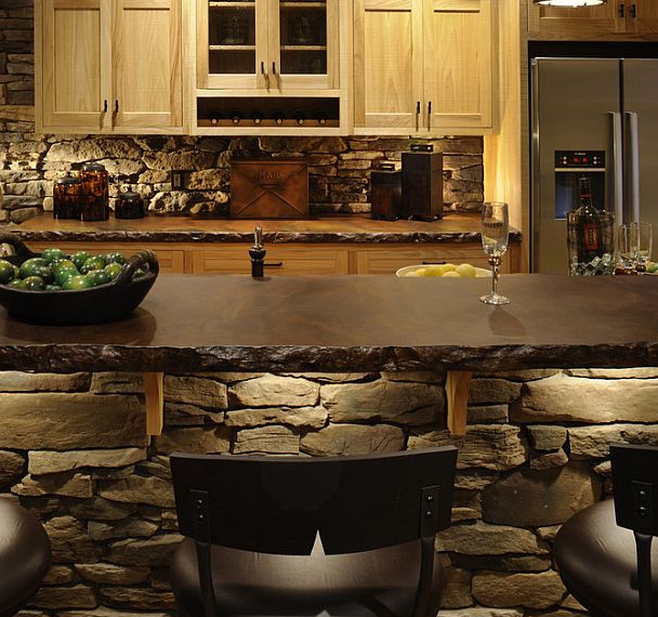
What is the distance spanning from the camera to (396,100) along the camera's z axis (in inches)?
208

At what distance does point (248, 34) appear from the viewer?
204 inches

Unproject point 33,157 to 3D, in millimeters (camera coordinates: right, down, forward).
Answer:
(-1720, -877, 5572)

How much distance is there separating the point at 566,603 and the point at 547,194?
9.83 feet

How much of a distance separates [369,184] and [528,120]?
3.45 feet

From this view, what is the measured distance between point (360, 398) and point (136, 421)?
50cm

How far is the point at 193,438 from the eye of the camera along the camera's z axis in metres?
2.16

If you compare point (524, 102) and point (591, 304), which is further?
point (524, 102)

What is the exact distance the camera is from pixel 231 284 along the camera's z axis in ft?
8.76

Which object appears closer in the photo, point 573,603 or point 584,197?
point 573,603

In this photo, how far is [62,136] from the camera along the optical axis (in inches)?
219

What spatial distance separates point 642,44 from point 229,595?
15.3ft

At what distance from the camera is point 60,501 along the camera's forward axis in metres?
2.19

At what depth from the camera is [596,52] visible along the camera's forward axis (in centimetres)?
543

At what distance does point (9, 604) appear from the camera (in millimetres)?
1645

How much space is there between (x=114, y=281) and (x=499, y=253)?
3.02 ft

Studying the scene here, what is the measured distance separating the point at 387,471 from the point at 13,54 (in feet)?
15.6

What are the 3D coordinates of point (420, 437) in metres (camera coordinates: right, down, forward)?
(0.20, 0.28, 2.18)

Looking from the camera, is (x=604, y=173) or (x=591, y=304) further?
(x=604, y=173)

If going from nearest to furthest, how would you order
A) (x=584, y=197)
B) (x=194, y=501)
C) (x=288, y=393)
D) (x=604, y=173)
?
(x=194, y=501)
(x=288, y=393)
(x=584, y=197)
(x=604, y=173)

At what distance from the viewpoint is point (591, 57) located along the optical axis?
209 inches

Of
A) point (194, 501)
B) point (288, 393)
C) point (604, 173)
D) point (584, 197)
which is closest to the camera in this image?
point (194, 501)

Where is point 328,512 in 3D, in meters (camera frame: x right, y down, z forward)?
(0.00, 0.30, 1.45)
